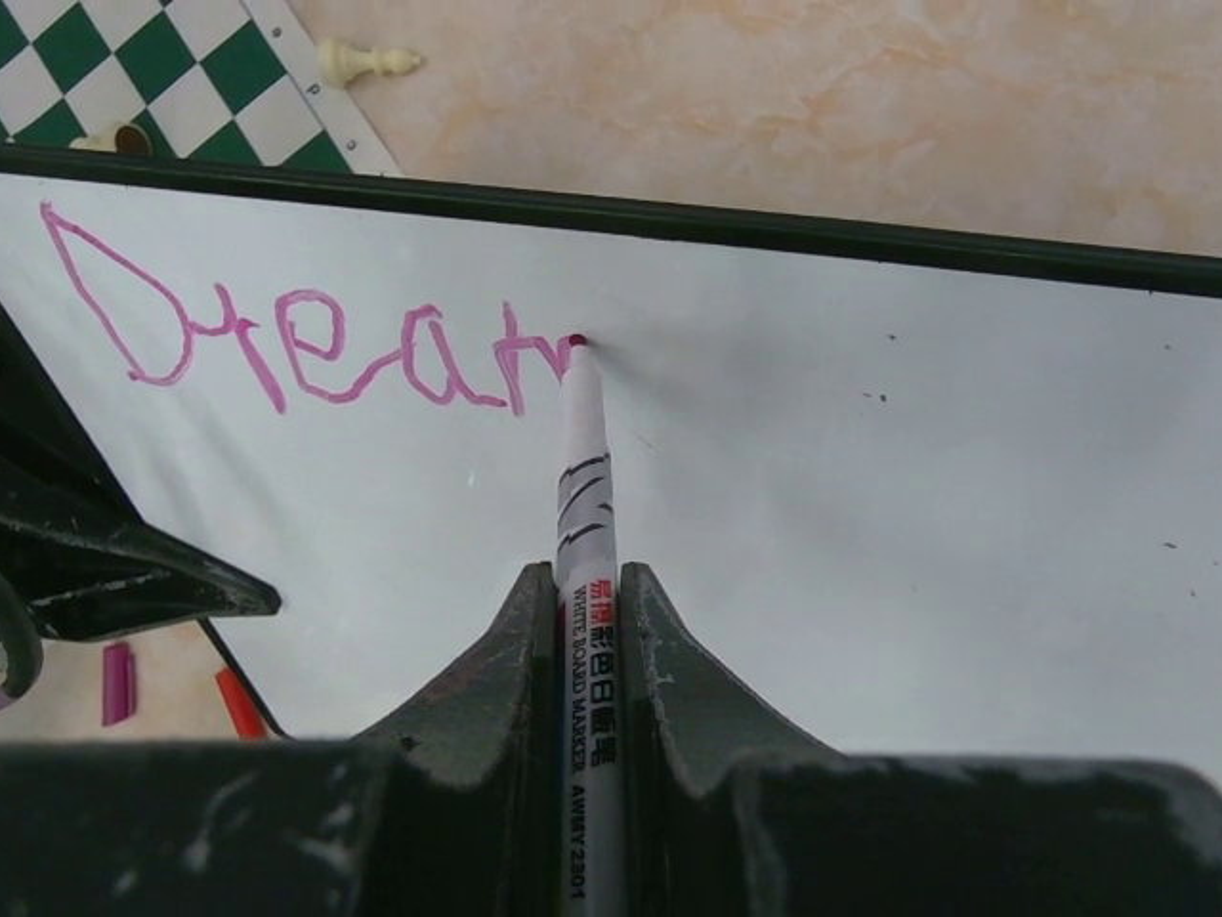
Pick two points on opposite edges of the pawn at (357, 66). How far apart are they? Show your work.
Actual span ≈ 4.5 cm
Edge pixels: (317, 61), (406, 74)
Span in pixels = sqrt((406 - 317)^2 + (74 - 61)^2) = 90 px
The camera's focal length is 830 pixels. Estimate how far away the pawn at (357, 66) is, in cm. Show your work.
Depth = focal length * actual span / span in pixels = 830 * 4.5 / 90 = 41.5 cm
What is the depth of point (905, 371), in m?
0.16
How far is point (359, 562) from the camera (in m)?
0.26
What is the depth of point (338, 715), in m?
0.35
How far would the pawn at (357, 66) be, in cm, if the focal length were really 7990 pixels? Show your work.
Depth = focal length * actual span / span in pixels = 7990 * 4.5 / 90 = 399.5 cm
